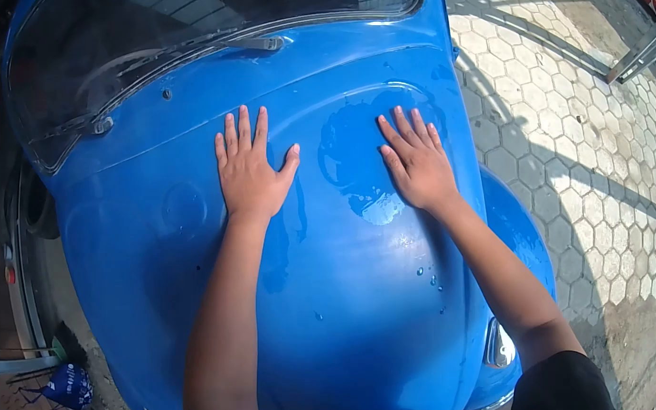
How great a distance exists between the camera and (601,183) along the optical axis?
127.3cm

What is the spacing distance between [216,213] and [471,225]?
1.292ft

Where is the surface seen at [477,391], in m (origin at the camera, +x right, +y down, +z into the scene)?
(0.384, 0.519, 0.596)

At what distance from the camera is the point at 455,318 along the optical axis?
470mm

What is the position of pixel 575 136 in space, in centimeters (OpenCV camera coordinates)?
(155.9, -43.8, 132.3)

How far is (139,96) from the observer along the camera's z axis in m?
0.470

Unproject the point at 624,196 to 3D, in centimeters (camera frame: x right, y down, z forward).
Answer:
(203.0, -3.5, 122.2)

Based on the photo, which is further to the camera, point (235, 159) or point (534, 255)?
point (534, 255)

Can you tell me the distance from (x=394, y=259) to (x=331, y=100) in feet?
0.932

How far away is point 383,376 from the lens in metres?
0.461

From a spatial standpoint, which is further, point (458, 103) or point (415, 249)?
point (458, 103)

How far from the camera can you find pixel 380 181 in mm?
463

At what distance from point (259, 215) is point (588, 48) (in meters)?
2.725

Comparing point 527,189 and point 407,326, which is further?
point 527,189

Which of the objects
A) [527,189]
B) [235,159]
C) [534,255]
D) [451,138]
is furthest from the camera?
[527,189]

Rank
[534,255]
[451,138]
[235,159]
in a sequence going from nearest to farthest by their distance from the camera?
[235,159], [451,138], [534,255]

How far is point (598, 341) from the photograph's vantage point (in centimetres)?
108.7

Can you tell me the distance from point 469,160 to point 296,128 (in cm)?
32.9

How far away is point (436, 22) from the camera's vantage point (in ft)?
1.641

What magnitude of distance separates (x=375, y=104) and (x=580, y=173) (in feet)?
5.525

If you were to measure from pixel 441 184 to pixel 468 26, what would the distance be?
5.670 feet

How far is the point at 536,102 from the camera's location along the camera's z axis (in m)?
1.394

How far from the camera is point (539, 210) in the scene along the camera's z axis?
127.8 centimetres
